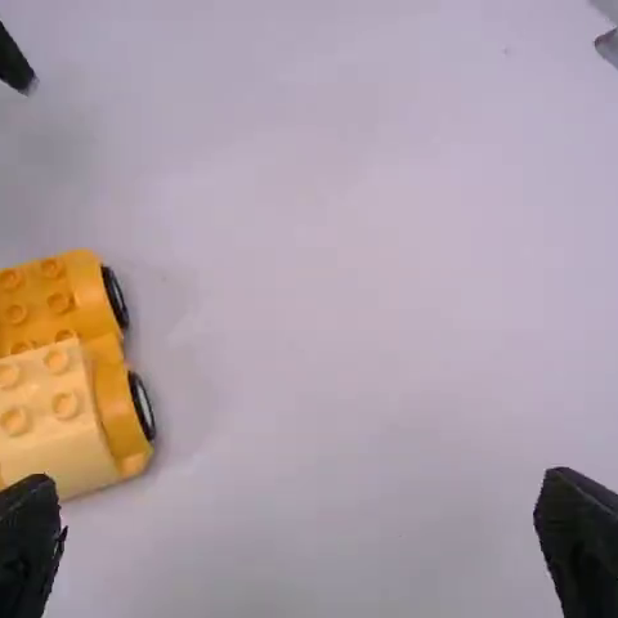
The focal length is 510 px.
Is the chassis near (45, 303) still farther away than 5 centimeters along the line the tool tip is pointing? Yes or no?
Yes
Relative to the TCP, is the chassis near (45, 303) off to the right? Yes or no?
No
